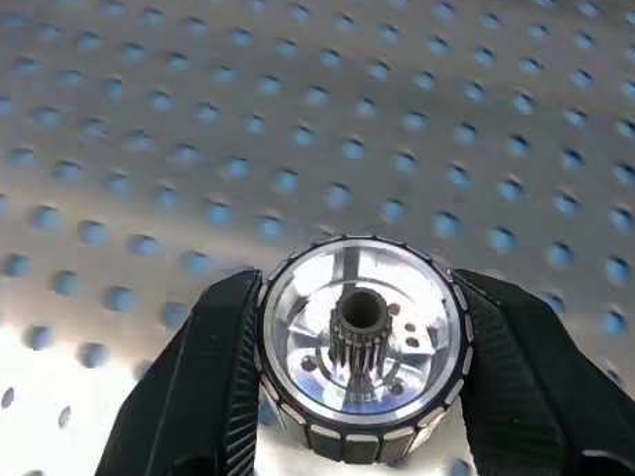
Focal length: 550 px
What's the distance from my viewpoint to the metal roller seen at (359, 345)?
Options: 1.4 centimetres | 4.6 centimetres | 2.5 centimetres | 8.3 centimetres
8.3 centimetres
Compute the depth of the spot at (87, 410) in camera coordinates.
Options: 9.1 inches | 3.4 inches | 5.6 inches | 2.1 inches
5.6 inches
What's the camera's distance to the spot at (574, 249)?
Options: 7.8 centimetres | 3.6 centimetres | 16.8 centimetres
16.8 centimetres
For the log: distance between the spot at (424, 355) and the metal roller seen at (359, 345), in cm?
1.0 centimetres
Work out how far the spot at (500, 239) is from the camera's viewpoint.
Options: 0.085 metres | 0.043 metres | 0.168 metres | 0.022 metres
0.168 metres
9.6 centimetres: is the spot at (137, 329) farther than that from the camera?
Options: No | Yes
Yes
